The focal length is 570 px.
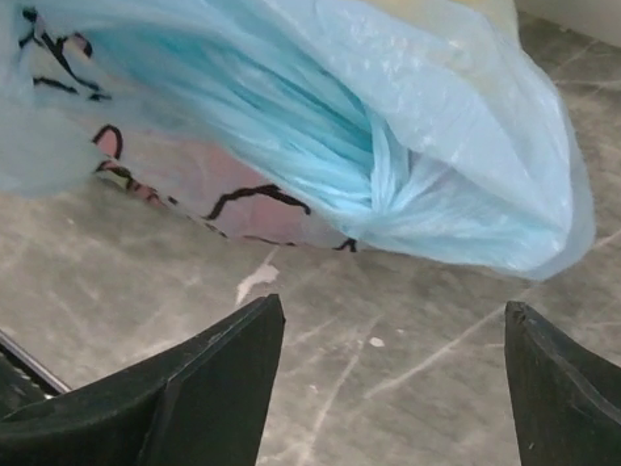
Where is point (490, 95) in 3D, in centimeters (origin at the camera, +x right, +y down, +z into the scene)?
(5.6, -4.3, 17.1)

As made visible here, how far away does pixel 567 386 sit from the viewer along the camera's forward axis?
83 millimetres

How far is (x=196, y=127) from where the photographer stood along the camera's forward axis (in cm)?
20.0

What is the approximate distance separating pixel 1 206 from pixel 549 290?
35.7 cm

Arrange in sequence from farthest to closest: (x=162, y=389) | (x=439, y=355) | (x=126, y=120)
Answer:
(x=439, y=355)
(x=126, y=120)
(x=162, y=389)

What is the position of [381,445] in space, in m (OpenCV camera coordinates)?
(0.042, 0.123, 0.326)

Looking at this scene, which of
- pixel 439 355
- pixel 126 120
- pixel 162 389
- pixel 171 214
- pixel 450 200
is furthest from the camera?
pixel 171 214

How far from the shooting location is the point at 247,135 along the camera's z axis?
18.1 centimetres

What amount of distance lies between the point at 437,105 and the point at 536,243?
52mm

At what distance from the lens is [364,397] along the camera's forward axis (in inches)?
13.12

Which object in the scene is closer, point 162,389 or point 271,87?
point 162,389

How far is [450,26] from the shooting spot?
0.184m

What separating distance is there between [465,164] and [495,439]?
21.1 cm

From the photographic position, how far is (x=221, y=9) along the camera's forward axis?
0.171 metres

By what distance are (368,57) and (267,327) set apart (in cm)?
8.2

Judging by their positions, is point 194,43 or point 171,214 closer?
point 194,43

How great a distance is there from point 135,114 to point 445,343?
0.209m

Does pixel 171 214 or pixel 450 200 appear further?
pixel 171 214

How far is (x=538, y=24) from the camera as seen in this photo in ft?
1.121

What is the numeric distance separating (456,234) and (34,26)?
139 mm

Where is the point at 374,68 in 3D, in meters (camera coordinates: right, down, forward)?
(0.019, -0.048, 0.165)

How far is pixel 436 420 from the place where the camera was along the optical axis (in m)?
0.320

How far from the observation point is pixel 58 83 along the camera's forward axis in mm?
195
